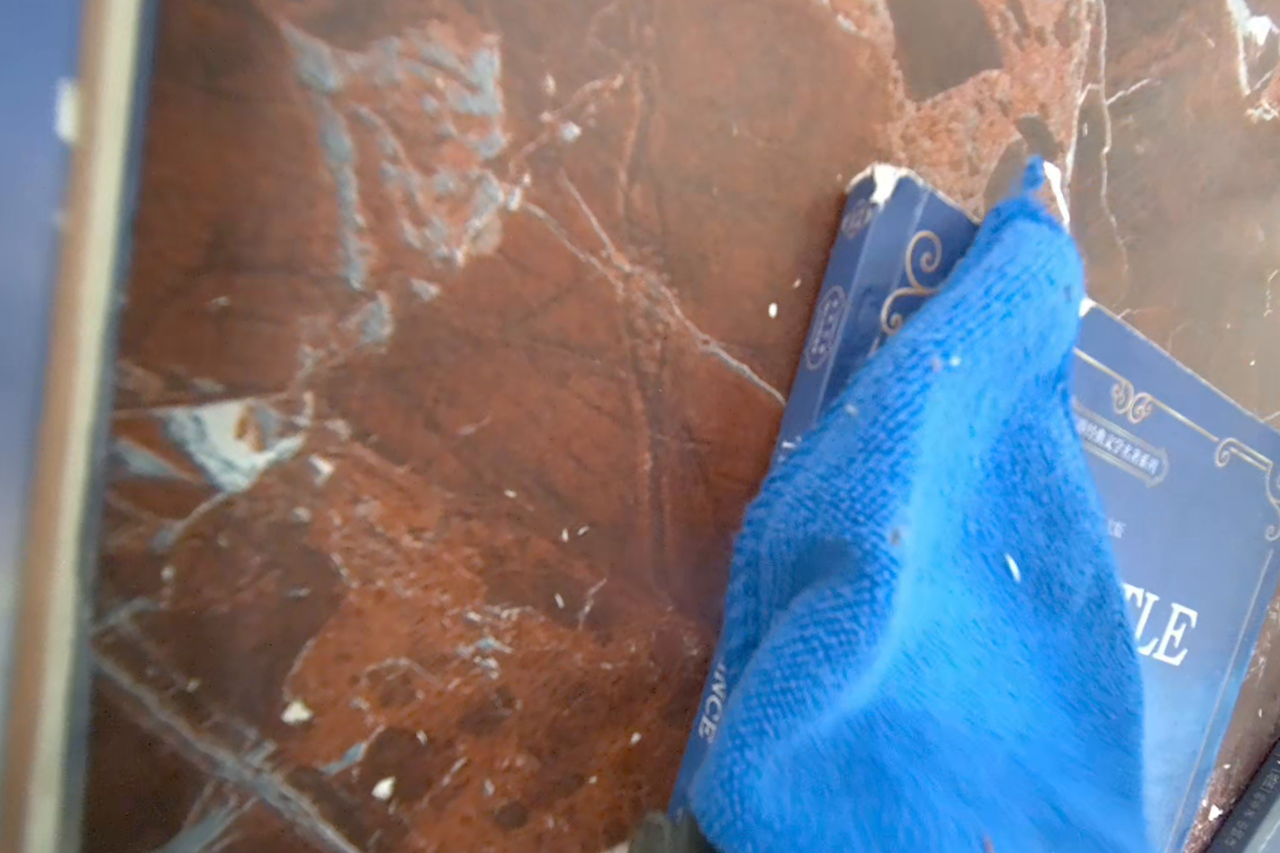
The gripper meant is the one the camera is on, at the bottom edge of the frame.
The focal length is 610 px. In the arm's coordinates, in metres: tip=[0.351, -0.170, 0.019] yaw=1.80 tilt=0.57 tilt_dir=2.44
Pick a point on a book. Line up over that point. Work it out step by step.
Book: pixel (1202, 521)
Going straight down, the gripper lands at: (652, 805)
Offset right in the image ≈ 0.143 m
Offset up in the image ≈ 0.036 m
Image right, in the arm's axes = (cos(yaw), sin(yaw)) = (cos(1.80), sin(1.80)) = (-0.227, 0.974)
Image up, in the arm's axes = (-sin(yaw), cos(yaw)) = (-0.974, -0.227)
Move = offset right · image right + offset up · image up = 0.143 · (-0.227, 0.974) + 0.036 · (-0.974, -0.227) = (-0.068, 0.131) m
Goal = tip + move = (0.351, -0.170) + (-0.068, 0.131) = (0.283, -0.039) m
Length of the move = √((-0.068)² + 0.131²) = 0.148 m
Lined up already (within 0.02 m)? 0.148 ≥ 0.02, so no
